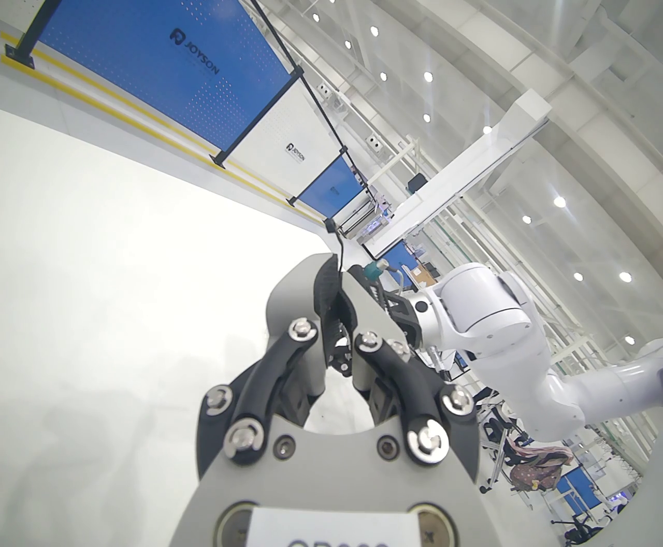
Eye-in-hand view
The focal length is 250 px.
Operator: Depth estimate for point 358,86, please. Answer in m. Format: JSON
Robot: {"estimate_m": 5.93}
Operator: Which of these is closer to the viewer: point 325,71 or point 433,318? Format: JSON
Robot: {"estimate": "point 433,318"}
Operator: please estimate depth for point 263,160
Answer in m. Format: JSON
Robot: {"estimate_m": 2.75}
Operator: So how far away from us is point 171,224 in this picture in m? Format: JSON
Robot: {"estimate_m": 0.32}
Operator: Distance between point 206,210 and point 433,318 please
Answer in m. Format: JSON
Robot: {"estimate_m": 0.39}
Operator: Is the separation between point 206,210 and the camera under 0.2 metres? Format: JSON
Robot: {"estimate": false}
